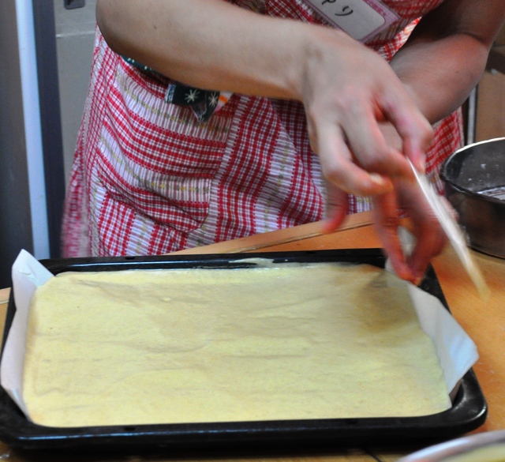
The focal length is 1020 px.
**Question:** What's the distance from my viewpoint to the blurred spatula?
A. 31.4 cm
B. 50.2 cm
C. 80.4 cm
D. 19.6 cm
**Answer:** C. 80.4 cm

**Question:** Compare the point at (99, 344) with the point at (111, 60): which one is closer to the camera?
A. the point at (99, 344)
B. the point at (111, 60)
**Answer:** A. the point at (99, 344)

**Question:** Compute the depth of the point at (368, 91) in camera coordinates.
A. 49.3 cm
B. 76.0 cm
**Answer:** B. 76.0 cm

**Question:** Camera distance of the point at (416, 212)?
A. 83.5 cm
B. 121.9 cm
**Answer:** A. 83.5 cm

